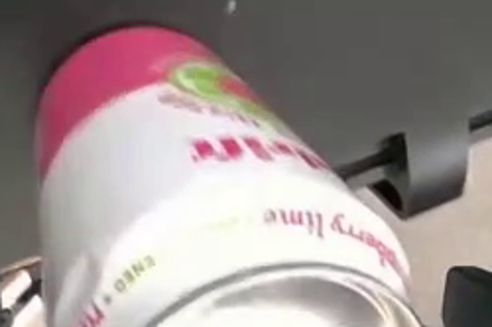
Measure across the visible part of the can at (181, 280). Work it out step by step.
True size ≈ 6.3 cm
Edges: (46, 313), (391, 231)
Size in pixels = √((391 - 46)² + (313 - 231)²) = 355 px
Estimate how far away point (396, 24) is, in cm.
20.0
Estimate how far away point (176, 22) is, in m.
0.191
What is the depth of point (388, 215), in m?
0.233
